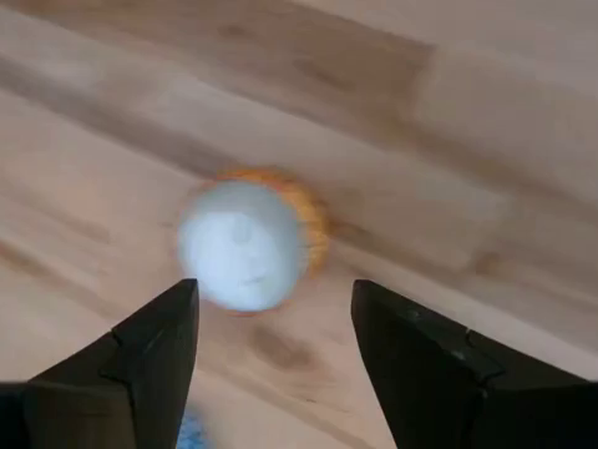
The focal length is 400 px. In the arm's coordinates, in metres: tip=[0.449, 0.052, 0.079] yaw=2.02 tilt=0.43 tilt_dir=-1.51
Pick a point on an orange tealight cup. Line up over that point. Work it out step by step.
Orange tealight cup: at (256, 242)
Spot straight below the gripper: (337, 233)
Error right in the image ≈ -0.026 m
Error up in the image ≈ 0.001 m
Image right, in the arm's axes = (cos(yaw), sin(yaw)) = (cos(2.02), sin(2.02)) = (-0.434, 0.901)
Image up, in the arm's axes = (-sin(yaw), cos(yaw)) = (-0.901, -0.434)
Move = error right × image right + error up × image up = -0.026 × (-0.434, 0.901) + 0.001 × (-0.901, -0.434) = (0.010, -0.024) m
New position = tip + move = (0.449, 0.052) + (0.010, -0.024) = (0.459, 0.028) m
Length of the move = √(0.010² + (-0.024)²) = 0.026 m
Lined up already (within 0.02 m)? 0.026 ≥ 0.02, so no
